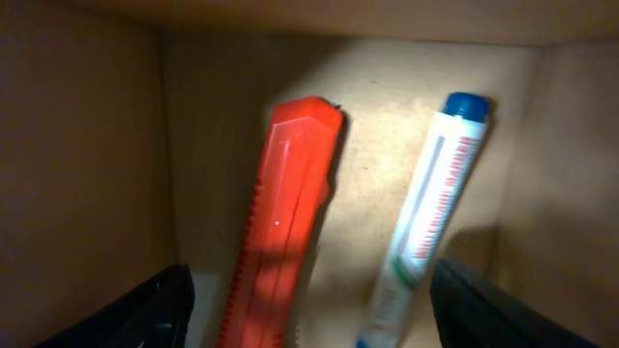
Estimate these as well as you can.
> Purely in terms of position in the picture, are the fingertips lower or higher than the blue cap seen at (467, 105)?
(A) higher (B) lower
B
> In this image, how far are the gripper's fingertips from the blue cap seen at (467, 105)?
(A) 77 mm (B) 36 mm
A
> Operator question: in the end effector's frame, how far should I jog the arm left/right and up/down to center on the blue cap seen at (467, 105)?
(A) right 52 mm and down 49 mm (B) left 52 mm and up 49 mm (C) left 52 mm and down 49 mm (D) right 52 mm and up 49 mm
D
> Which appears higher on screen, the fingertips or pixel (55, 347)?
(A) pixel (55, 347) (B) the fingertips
B
